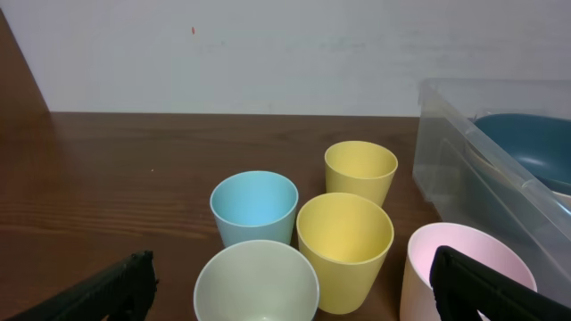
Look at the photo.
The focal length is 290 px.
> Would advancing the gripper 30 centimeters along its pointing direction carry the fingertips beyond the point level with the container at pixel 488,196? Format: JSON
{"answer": true}
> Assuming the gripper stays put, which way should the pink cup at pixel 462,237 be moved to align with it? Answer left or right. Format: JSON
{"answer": "left"}
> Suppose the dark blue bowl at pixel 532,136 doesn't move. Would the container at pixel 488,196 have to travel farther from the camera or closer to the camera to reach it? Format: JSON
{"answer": "farther"}
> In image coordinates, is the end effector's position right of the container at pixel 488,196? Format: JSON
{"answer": false}
